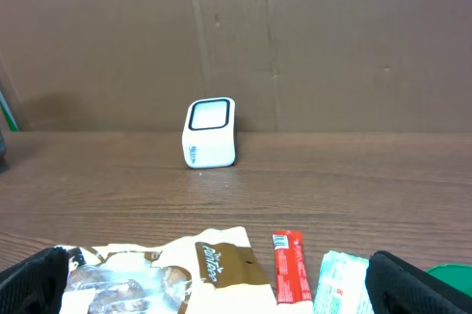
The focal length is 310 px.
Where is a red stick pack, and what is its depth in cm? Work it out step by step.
Position in the image: (291, 267)
Endpoints: (275, 268), (304, 264)
Size in the image = √((304 - 275)² + (268 - 264)²) = 29 px
Actual size ≈ 2.7 cm
Distance = focal length · actual size / size in the image = 310 · 2.7 / 29 = 28.9 cm
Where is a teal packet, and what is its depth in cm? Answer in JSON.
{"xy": [342, 287], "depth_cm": 26.0}
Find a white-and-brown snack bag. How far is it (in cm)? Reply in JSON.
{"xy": [203, 272], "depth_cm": 29.5}
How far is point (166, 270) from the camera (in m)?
0.311
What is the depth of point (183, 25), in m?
0.620
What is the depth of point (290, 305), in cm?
24.9
